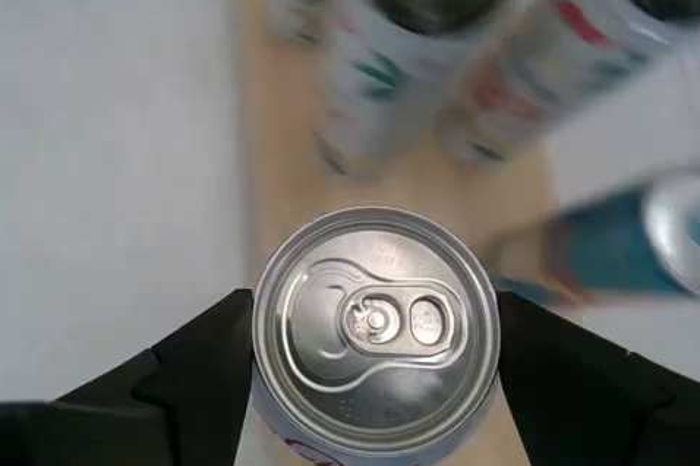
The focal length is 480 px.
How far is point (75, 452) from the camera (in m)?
0.042
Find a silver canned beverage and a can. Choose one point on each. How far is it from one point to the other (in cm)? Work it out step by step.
Silver canned beverage: pixel (615, 13), depth: about 16.5 cm
Can: pixel (674, 238), depth: about 17.3 cm
Gap across the image: about 8.3 cm
Depth gap = 17.3 - 16.5 = 0.8 cm
Distance = sqrt(gap across the image^2 + depth gap^2) = sqrt(8.3^2 + 0.8^2) = 8.3 cm
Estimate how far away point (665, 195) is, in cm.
17.6
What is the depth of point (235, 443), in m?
0.090
